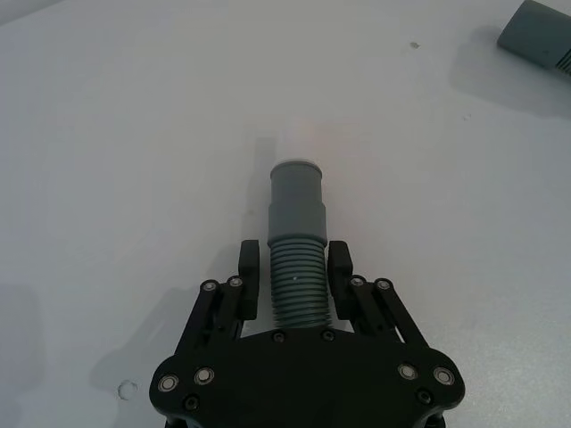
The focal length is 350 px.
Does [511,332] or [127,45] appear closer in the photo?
[511,332]

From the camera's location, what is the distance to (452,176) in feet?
0.635

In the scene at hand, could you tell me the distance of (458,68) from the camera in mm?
238

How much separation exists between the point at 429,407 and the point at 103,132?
19.9 cm

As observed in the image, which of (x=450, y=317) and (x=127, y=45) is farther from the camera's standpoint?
(x=127, y=45)

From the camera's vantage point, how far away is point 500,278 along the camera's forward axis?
6.80 inches

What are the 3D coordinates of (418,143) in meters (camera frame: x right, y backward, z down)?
(0.077, -0.200, -0.041)

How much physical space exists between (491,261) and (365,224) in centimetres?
6.7

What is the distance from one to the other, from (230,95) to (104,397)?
0.173 metres

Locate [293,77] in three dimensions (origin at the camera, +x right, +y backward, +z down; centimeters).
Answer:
(0.6, -22.3, -8.8)

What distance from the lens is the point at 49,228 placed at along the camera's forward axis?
0.170 m

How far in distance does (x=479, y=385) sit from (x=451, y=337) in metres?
0.022

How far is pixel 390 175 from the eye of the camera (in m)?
0.188

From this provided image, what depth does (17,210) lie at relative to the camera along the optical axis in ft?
0.563

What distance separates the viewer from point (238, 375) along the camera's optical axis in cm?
9.8

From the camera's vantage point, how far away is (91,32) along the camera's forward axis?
22.8cm

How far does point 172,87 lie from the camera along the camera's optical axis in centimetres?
21.6

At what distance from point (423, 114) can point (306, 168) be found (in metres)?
0.092

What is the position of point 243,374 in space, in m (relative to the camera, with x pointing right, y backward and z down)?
(-0.012, -0.099, 0.045)

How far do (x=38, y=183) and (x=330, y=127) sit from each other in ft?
0.520
